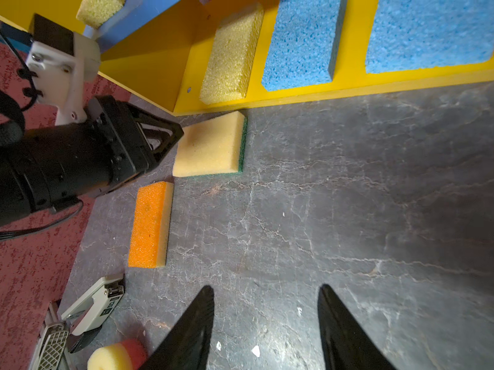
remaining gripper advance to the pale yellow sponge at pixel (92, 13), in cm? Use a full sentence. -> For the fingertips to be even with the pale yellow sponge at pixel (92, 13), the arm must advance 17.5 centimeters.
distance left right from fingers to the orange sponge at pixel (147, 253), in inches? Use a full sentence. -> Measured sideways from the fingers, the position of the orange sponge at pixel (147, 253) is 6.4 inches left.
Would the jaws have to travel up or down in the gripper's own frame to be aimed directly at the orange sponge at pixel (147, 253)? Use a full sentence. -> In the gripper's own frame, pointing straight at the orange sponge at pixel (147, 253) requires the gripper to move down.
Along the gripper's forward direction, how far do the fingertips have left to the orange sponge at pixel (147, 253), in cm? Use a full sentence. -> Moving straight along its axis, the tool tip reaches the level of the orange sponge at pixel (147, 253) after 15.5 centimeters.
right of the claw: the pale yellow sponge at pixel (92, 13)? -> no
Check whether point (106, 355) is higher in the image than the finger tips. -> No.
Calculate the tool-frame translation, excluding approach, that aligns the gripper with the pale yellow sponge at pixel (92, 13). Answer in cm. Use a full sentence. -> To center the pale yellow sponge at pixel (92, 13) on the tool axis, the gripper moves 16.1 centimeters left and 13.3 centimeters up.
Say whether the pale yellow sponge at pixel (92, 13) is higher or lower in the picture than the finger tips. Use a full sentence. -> In the picture, the pale yellow sponge at pixel (92, 13) appears higher than the finger tips.
